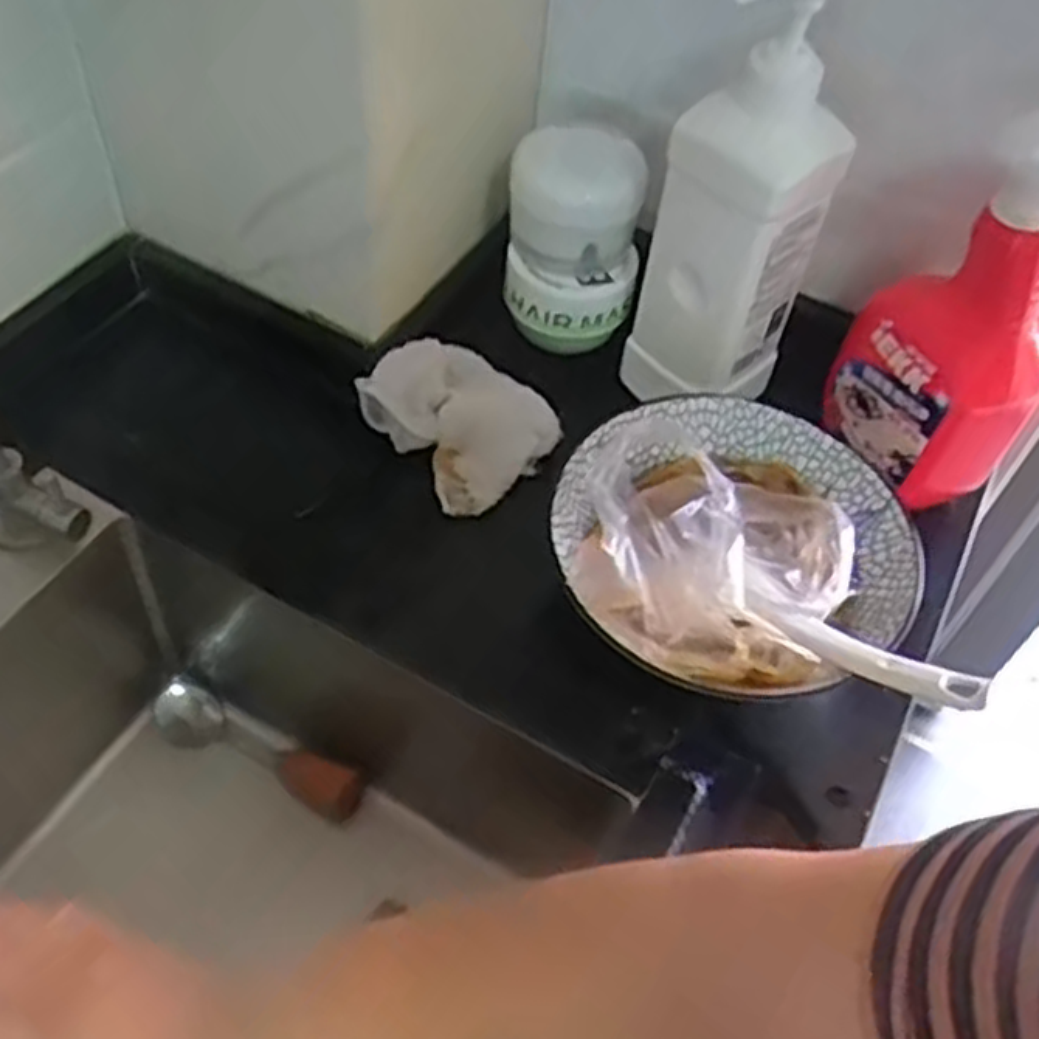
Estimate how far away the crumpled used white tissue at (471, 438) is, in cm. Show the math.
Opposite edges: (389, 351), (510, 490)
Physical size ≈ 11.9 cm
Apparent size = √((510 − 389)² + (490 − 351)²) = 184 px
Focal length ≈ 1030 px
Depth = focal length × physical size ÷ apparent size = 1030 × 11.9 ÷ 184 = 66.6 cm
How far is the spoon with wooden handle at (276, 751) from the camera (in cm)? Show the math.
Opposite edges: (156, 697), (357, 809)
Physical size ≈ 15.7 cm
Apparent size = √((357 − 156)² + (809 − 697)²) = 230 px
Depth = focal length × physical size ÷ apparent size = 1030 × 15.7 ÷ 230 = 70.3 cm
